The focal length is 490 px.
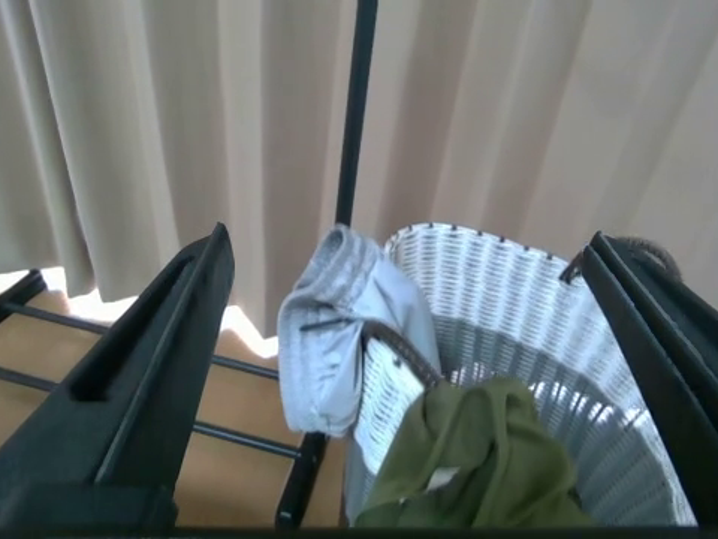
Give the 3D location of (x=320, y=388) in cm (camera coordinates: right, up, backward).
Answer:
(-3.6, -11.8, -47.9)

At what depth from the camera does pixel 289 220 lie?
921 mm

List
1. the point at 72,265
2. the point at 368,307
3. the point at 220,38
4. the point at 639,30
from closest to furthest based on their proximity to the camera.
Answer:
the point at 368,307 < the point at 639,30 < the point at 220,38 < the point at 72,265

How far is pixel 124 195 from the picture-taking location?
97.2 centimetres

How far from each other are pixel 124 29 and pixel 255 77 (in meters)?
0.23

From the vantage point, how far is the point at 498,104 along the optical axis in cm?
72.0

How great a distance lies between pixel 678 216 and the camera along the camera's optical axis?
29.91 inches

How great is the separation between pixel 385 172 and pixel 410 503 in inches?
22.18

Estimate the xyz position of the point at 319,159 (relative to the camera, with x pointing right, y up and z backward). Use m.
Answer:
(-0.067, 0.196, -0.867)

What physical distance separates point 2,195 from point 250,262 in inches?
21.63

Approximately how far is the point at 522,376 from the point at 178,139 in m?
0.70

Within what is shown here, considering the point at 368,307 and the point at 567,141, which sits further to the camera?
the point at 567,141

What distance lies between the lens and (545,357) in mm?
675

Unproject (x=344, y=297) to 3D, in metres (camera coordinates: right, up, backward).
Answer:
(-0.011, -0.024, -0.425)

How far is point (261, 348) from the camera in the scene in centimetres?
106.0

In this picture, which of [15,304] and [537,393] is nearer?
[537,393]

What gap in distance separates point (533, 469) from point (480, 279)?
37.7cm

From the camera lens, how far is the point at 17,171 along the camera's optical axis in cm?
100.5

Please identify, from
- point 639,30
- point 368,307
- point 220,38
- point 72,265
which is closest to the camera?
point 368,307

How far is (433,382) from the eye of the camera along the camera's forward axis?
379mm

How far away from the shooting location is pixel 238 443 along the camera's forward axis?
864 millimetres

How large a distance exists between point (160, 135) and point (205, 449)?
551 mm

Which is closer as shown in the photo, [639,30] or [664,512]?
[664,512]
